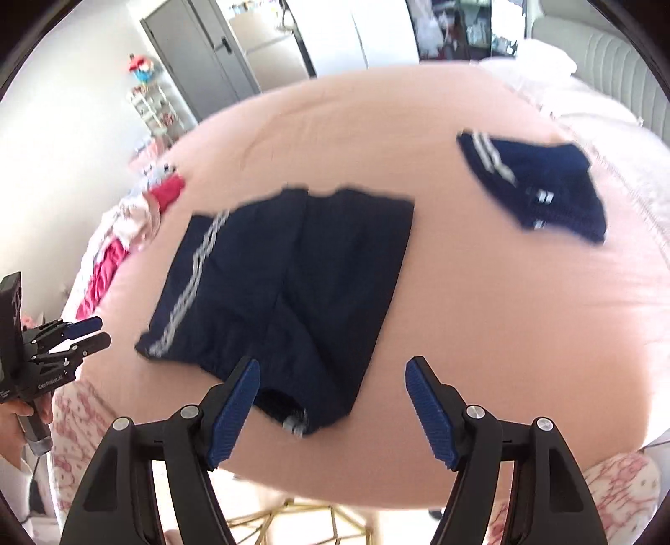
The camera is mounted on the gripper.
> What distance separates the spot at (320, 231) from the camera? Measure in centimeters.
33.0 centimeters
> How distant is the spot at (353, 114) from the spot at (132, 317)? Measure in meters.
0.665 meters
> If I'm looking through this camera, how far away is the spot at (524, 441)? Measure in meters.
0.062 meters
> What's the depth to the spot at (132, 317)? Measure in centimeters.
37.1 centimeters
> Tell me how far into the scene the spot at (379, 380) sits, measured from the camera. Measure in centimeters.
21.9 centimeters
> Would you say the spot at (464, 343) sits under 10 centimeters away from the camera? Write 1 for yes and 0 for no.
0
